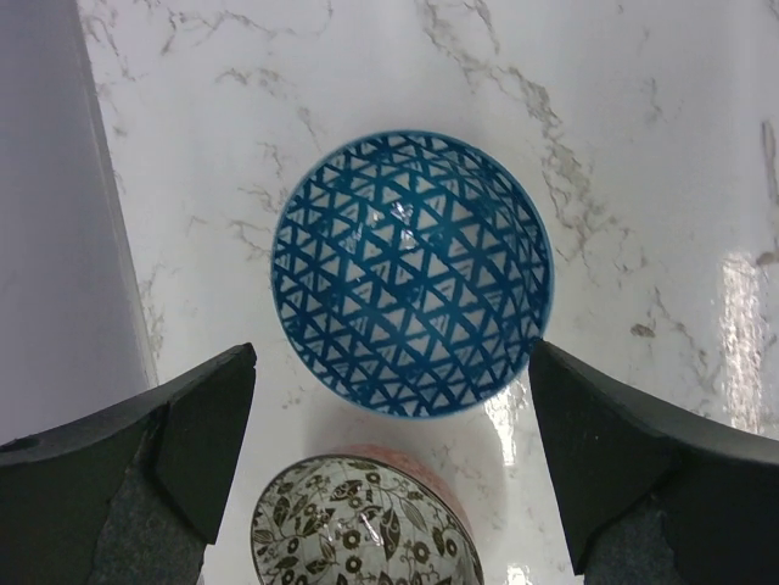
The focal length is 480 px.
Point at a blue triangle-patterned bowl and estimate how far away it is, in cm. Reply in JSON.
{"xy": [412, 277], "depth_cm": 24.1}
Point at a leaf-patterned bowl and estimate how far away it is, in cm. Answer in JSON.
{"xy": [338, 518], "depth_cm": 27.3}
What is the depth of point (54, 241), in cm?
31.5
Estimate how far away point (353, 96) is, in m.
0.242
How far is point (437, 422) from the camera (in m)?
0.261
